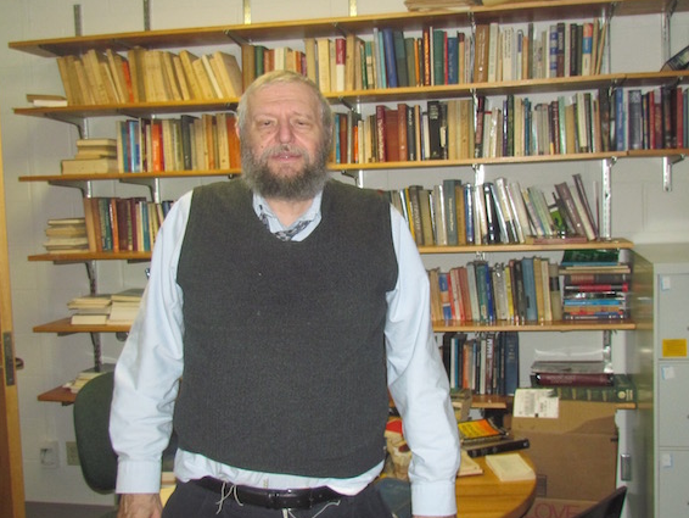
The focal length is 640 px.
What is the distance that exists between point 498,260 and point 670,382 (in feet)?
3.01

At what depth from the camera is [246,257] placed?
1305mm

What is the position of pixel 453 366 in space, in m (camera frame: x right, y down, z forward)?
(0.49, 0.49, 2.90)

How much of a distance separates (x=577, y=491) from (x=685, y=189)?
1432mm

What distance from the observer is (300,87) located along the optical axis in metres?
1.45

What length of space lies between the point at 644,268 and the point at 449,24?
132 cm

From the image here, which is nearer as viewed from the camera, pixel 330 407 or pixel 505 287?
pixel 330 407

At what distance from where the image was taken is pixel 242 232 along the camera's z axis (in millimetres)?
1335

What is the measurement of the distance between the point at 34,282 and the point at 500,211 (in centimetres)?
242

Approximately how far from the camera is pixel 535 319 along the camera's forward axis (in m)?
2.81

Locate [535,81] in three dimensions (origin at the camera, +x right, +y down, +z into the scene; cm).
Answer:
(78, -73, 263)

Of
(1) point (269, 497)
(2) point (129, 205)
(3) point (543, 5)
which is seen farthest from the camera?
(2) point (129, 205)

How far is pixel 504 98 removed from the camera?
9.71ft

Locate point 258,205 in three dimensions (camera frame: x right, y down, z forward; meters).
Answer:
(-0.19, -0.12, 1.40)

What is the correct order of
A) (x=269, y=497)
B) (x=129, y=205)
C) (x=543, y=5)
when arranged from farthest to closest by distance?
(x=129, y=205) > (x=543, y=5) > (x=269, y=497)

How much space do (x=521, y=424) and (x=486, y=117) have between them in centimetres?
128

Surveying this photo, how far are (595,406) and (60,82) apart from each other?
2.97 metres

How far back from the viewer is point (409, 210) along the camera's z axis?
2843 mm

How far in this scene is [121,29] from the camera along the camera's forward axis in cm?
323

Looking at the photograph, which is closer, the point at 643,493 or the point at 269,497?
the point at 269,497

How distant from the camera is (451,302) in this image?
2885 millimetres

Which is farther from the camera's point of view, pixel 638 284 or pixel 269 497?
pixel 638 284

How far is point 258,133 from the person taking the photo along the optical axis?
1.44m
